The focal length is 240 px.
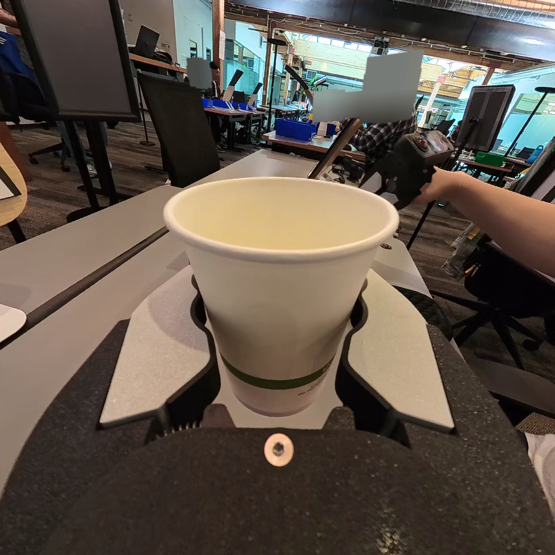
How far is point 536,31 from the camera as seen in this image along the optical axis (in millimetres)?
4141

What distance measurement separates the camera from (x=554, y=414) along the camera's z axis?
1.440 feet

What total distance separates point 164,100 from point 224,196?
1.236 meters

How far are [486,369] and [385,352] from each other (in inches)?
24.06

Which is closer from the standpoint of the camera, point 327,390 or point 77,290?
point 327,390

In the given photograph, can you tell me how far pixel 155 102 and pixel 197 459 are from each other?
127.9cm

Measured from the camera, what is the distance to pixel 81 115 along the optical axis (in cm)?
67.1

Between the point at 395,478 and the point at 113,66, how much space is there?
1.028 meters

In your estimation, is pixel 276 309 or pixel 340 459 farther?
pixel 276 309

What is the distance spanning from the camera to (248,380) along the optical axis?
0.368ft

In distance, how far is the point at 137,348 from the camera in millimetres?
76

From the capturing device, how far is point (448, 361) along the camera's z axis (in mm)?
73

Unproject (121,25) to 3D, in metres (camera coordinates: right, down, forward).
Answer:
(-0.429, -0.694, 0.684)

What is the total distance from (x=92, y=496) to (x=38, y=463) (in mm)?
18

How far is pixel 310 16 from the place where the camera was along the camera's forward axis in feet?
15.535

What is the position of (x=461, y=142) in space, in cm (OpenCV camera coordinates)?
(116.4, -85.0, 151.6)

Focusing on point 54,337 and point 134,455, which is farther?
point 54,337

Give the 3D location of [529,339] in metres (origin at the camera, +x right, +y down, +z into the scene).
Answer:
(1.568, 0.385, 1.468)

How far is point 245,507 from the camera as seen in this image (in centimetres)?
4.1

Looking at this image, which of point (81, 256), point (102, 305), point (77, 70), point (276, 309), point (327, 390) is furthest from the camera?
point (77, 70)

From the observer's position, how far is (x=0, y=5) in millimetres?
2280

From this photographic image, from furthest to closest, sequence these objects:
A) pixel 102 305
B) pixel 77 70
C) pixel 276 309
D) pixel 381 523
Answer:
pixel 77 70 > pixel 102 305 > pixel 276 309 > pixel 381 523

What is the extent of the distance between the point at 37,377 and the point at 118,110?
2.670 feet
